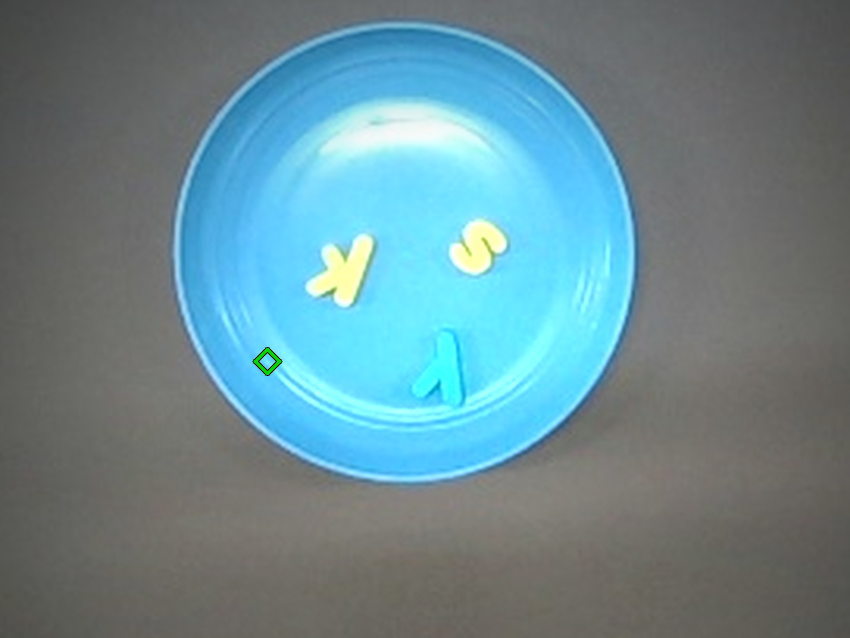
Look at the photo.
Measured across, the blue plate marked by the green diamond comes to 0.198 metres.
